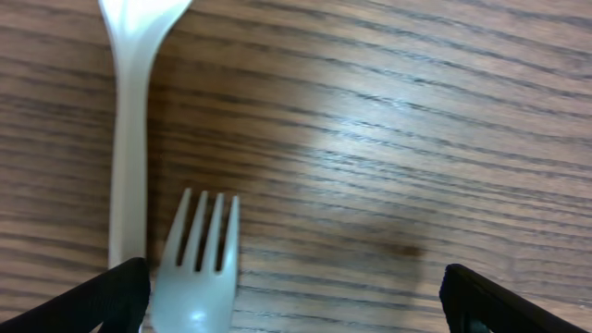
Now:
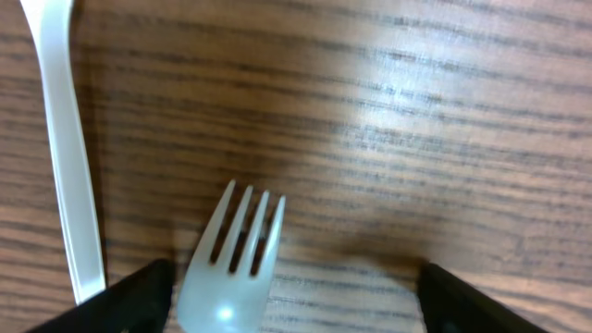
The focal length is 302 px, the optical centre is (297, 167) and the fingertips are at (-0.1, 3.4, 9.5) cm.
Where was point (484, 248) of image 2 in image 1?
[482, 268]
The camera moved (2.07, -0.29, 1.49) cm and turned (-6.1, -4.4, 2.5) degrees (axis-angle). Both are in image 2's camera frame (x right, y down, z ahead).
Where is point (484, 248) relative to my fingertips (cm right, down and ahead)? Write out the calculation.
Match in image 1: (482, 268)
Lens distortion: small
With the camera's turn undone = (482, 268) rotated by (6.1, 4.4, -2.5) degrees = (513, 229)
Shift in x = 513 - 484 = 29 px
Pixels from centre = 513 - 297 = 216 px
Depth = (focal length · move right - pixels from centre · move ahead) / shift = (302 · 2.07 - 216 · 1.49) / 29 = (625.14 - 321.84) / 29 = 303.3 / 29 = 10.5 cm
Right of the camera = (x - centre x) · depth / focal length = (484 - 297) · 10.5 / 302 = 6.5 cm
Down from the camera = (y - centre y) · depth / focal length = (248 - 167) · 10.5 / 302 = 2.8 cm
Offset = (right, down, depth) - fingertips = (6.5, 2.8, 10.5) - (-0.1, 3.4, 9.5) = (6.6, -0.6, 1.0) cm
Would the fingertips close on that exact spot? no
